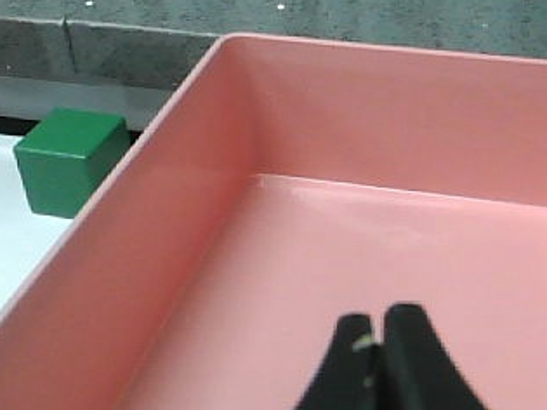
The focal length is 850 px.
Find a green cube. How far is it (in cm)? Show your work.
Pixel: (65, 157)
Edge pixels: (27, 202), (98, 114)
Apparent size = √((98 − 27)² + (202 − 114)²) = 113 px
Real size ≈ 6.8 cm
Depth = focal length × real size / apparent size = 850 × 6.8 / 113 = 51.2 cm
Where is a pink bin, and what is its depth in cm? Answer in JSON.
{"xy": [316, 179], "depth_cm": 55.9}
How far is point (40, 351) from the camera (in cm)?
34.6
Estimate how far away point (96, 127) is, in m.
0.527
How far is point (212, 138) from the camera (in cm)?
50.0
